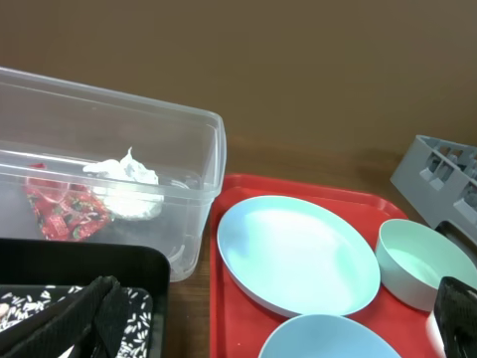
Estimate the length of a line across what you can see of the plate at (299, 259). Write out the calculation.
Physical size: about 17.6 cm
Opposite edges: (222, 256), (375, 256)
Size in the image = 375 - 222 = 153 px
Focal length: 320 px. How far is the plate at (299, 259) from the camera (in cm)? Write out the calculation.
Depth = focal length * physical size / size in the image = 320 * 17.6 / 153 = 36.8 cm
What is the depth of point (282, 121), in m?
0.624
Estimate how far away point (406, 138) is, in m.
0.697
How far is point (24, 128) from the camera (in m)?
0.368
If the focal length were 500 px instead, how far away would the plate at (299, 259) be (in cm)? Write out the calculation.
Depth = focal length * physical size / size in the image = 500 * 17.6 / 153 = 57.5 cm
